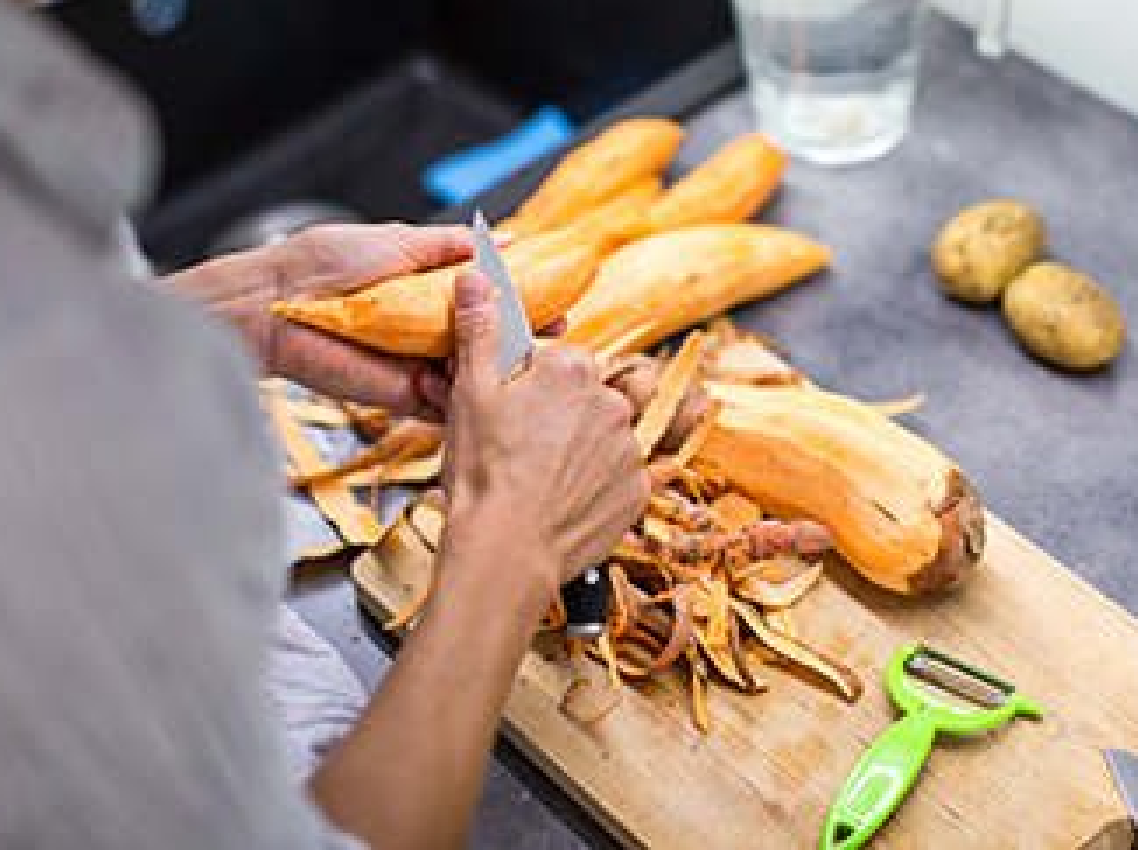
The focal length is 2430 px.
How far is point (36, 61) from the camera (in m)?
0.776
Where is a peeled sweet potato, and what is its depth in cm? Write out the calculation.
Location: (432, 299)
Edge pixels: (271, 309), (597, 264)
Apparent size = sqrt((597 - 271)^2 + (309 - 264)^2) = 329 px
Real size: about 14.9 cm
Depth = focal length * real size / apparent size = 2430 * 14.9 / 329 = 110.1 cm
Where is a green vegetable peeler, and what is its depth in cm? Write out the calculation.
Location: (915, 736)
Edge pixels: (824, 848), (975, 669)
Apparent size = sqrt((975 - 824)^2 + (848 - 669)^2) = 234 px
Real size: about 10.0 cm
Depth = focal length * real size / apparent size = 2430 * 10.0 / 234 = 103.8 cm
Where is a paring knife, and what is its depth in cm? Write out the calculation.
Location: (509, 358)
Edge pixels: (481, 211), (597, 638)
Apparent size = sqrt((597 - 481)^2 + (638 - 211)^2) = 442 px
Real size: about 19.9 cm
Depth = focal length * real size / apparent size = 2430 * 19.9 / 442 = 109.4 cm
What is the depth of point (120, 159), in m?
0.801
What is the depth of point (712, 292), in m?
1.248
